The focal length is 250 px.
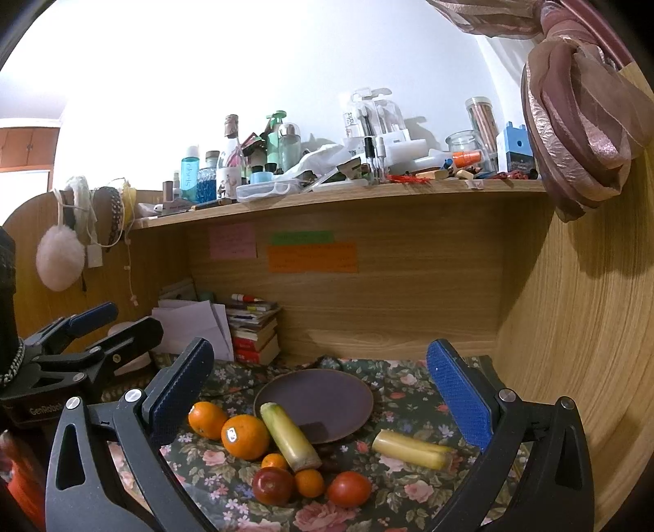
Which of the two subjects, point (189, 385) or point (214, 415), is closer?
point (189, 385)

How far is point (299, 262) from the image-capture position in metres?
0.55

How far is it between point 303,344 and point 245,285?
0.20m

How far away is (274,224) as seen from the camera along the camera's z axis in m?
0.55

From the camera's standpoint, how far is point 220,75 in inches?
21.21

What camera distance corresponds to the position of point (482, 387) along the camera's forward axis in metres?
0.07

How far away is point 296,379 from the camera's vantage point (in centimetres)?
44.9

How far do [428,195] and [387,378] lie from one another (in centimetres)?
36.0

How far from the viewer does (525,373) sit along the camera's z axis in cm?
28.4

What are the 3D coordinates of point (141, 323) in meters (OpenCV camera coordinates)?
(-0.104, 0.030, 0.118)

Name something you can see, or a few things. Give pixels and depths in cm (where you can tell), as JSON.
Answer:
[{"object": "wooden side wall", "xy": [572, 327]}, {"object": "dark red apple", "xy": [273, 485], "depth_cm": 19.0}, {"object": "red tomato", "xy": [348, 489], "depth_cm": 18.4}, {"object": "dark purple plate", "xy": [323, 393], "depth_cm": 41.2}]

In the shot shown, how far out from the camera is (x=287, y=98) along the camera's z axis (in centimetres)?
50.2

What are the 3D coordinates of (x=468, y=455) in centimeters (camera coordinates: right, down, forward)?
(19.6, 24.1, 22.5)

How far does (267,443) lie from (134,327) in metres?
0.25

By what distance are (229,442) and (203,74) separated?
3.049 feet

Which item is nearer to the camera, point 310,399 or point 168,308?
point 310,399

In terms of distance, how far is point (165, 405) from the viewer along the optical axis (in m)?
0.06

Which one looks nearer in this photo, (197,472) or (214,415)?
(197,472)
